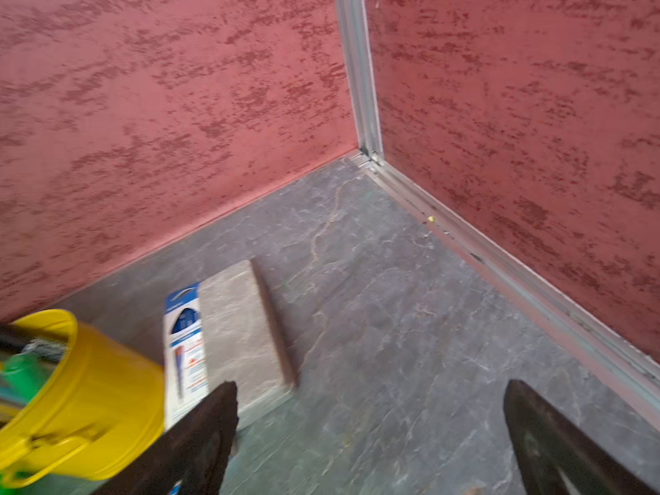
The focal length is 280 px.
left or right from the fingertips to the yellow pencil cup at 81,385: left
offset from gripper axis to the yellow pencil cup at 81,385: 20 cm to the left / 8 cm down
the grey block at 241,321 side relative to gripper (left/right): left
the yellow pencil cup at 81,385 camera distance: 20 cm
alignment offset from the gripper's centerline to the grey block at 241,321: 13 cm to the left / 11 cm down
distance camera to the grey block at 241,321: 28 cm
